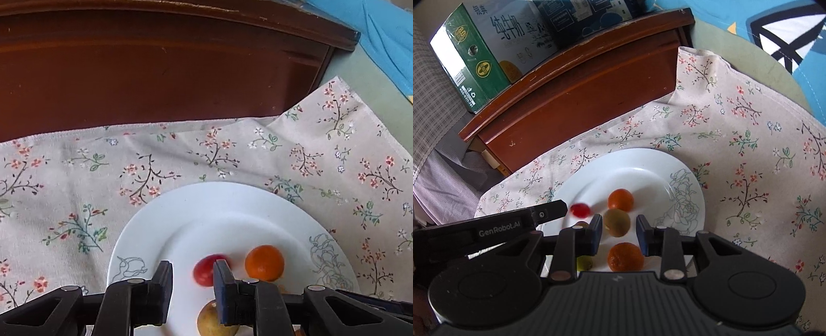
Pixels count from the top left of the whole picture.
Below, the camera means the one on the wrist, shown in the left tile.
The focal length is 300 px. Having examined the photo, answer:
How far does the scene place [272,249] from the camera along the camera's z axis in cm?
21.9

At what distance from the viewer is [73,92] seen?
0.251 metres

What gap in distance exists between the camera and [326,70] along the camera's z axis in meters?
0.380

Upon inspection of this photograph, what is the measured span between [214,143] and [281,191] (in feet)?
0.307

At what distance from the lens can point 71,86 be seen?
0.246m

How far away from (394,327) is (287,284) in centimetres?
17.1

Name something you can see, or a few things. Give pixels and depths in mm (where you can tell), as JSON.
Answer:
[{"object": "yellow-brown fruit", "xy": [216, 322]}, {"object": "brown wooden cabinet", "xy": [121, 70], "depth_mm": 257}, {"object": "white plate", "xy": [234, 207], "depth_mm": 262}, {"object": "small red fruit", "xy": [205, 270]}]

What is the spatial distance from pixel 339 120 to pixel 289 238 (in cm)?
17.4

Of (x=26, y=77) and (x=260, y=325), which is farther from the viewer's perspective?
(x=26, y=77)

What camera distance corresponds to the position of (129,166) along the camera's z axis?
0.266 meters

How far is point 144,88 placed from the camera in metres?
0.282

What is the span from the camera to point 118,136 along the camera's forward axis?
288 millimetres

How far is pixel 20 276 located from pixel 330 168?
34.9 centimetres

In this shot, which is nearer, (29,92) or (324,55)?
(29,92)

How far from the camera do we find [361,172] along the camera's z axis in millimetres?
327

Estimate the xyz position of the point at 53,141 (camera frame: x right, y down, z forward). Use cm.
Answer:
(-14.5, -2.8, 26.1)

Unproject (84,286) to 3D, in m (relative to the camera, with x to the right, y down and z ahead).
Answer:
(-0.082, 0.079, 0.181)

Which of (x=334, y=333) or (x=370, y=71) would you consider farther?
(x=370, y=71)
